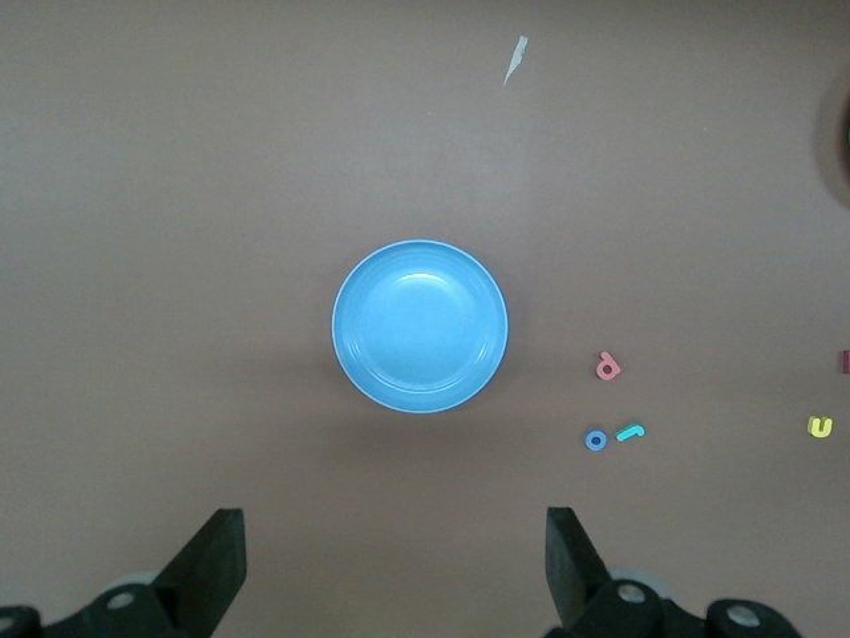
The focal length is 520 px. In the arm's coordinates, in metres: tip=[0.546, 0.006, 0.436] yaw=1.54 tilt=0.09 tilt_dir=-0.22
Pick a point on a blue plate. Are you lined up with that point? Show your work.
Blue plate: pixel (420, 315)
Spot straight below the gripper: (427, 311)
Offset right in the image ≈ -0.008 m
Offset up in the image ≈ -0.005 m
Image right, in the arm's axes = (cos(yaw), sin(yaw)) = (cos(1.54), sin(1.54)) = (0.031, 1.000)
Image up, in the arm's axes = (-sin(yaw), cos(yaw)) = (-1.000, 0.031)
Move = offset right · image right + offset up · image up = -0.008 · (0.031, 1.000) + (-0.005) · (-1.000, 0.031) = (0.005, -0.008) m
Goal = tip + move = (0.546, 0.006) + (0.005, -0.008) = (0.551, -0.002) m
Length of the move = √(0.005² + (-0.008)²) = 0.009 m
Lined up (within 0.02 m)? 0.009 < 0.02, so yes
